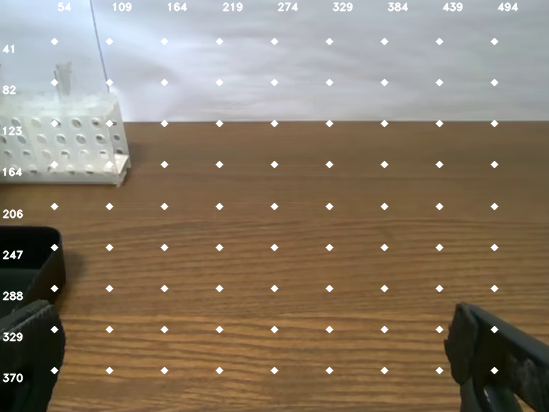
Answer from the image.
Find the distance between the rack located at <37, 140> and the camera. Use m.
0.423
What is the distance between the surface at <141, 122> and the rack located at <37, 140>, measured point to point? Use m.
0.199
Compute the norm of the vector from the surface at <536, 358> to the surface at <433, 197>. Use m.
0.417
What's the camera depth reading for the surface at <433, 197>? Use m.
0.460
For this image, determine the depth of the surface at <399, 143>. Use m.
0.570
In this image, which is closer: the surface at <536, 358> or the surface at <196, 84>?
surface at <536, 358>
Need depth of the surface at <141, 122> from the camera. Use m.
0.605
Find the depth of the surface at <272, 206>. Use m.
0.433
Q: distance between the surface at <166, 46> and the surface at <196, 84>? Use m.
0.066
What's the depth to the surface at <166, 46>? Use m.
0.549
